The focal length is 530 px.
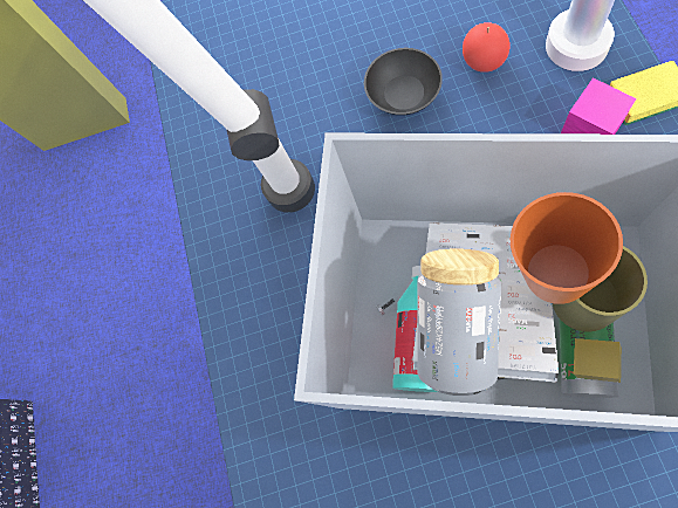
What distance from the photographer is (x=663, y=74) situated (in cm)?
69.0

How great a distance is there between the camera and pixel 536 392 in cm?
62.0

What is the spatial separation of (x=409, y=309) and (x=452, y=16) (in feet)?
1.607

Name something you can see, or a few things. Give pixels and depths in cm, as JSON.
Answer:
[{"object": "block", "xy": [597, 359], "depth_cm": 53.0}, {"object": "jar", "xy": [459, 321], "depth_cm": 42.9}, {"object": "bowl", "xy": [403, 81], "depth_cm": 78.7}]

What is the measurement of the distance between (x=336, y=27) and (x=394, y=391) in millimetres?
574

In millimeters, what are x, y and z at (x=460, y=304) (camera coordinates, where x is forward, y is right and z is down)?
(425, 101, 42)

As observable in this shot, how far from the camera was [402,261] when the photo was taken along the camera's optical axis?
2.300ft

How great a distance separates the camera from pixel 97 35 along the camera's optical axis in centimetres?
183.9

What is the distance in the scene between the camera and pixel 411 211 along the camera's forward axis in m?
0.684

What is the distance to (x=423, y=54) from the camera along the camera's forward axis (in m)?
0.763

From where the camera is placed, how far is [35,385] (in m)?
1.478

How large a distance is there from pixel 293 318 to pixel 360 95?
35.3cm

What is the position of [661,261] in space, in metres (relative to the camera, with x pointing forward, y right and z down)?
(0.582, 0.374, 0.009)

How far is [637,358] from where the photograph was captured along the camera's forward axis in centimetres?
60.9
